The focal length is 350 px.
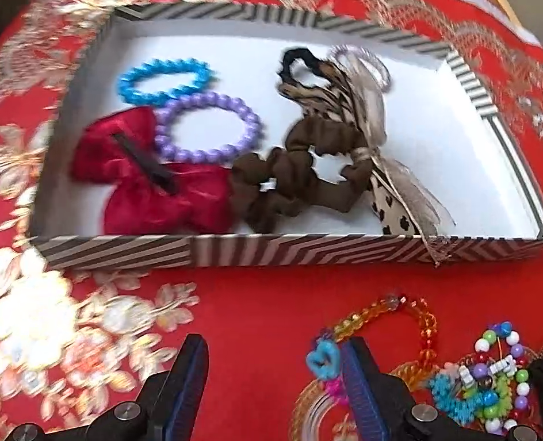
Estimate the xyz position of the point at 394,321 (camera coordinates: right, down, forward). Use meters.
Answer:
(0.069, 0.055, 0.183)

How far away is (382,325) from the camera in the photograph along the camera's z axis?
0.180 metres

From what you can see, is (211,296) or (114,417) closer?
(114,417)

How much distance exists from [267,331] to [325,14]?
0.891 ft

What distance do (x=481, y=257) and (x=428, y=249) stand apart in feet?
0.237

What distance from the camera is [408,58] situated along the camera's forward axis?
1.056 ft

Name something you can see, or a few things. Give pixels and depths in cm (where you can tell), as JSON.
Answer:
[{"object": "purple bead bracelet", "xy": [209, 127]}, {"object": "red bow clip", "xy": [146, 179], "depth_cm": 17.9}, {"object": "leopard ribbon tie", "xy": [364, 116]}, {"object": "blue bead bracelet", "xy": [164, 81]}, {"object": "brown scrunchie", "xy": [295, 179], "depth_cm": 18.1}, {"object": "orange bead bracelet", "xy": [399, 317]}]

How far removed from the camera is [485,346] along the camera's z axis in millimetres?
175

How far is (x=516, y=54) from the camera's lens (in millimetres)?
403

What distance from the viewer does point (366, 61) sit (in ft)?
1.009

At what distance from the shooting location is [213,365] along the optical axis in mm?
157

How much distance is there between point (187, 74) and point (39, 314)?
19.8 cm

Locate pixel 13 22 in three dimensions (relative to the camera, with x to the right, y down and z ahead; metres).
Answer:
(-0.288, -0.236, 0.275)

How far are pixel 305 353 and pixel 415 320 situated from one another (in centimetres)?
6.8

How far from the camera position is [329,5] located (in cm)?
34.0

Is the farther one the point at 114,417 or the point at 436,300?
the point at 436,300

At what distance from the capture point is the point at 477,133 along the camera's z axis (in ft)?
0.923

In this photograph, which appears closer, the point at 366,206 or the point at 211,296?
the point at 211,296
